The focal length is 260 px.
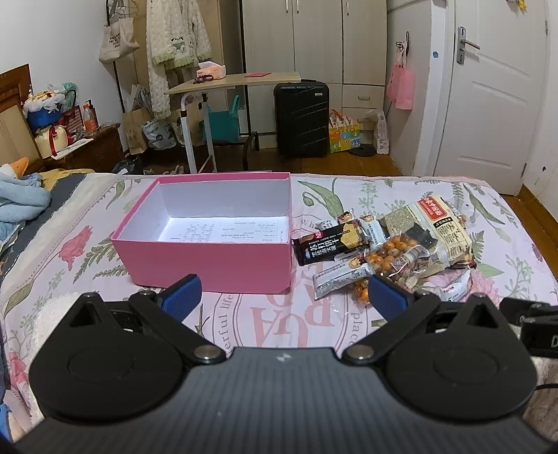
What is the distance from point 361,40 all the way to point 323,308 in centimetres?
188.8

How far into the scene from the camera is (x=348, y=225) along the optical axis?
0.47 metres

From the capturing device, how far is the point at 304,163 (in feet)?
5.88

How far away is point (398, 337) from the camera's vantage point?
6.5 cm

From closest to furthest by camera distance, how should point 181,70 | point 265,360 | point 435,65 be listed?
point 265,360
point 435,65
point 181,70

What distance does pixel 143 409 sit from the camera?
0.04 m

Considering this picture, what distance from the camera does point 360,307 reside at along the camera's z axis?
373mm

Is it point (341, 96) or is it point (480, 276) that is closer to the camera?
point (480, 276)

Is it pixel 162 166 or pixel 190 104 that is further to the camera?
pixel 162 166

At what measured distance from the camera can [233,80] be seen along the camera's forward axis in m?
1.04

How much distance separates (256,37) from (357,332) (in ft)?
5.92

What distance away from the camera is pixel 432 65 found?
105.6cm

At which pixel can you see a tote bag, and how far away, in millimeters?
(119, 38), 1209 millimeters

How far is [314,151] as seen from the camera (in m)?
1.82

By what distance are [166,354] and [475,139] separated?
178.4 cm

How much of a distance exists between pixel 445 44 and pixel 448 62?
105 millimetres

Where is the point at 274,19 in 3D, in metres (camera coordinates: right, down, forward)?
(-0.047, -1.335, 1.406)

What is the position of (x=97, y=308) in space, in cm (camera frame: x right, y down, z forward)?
(-6.5, 3.2, 7.1)

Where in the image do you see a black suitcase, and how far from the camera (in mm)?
(302,119), 1668 mm
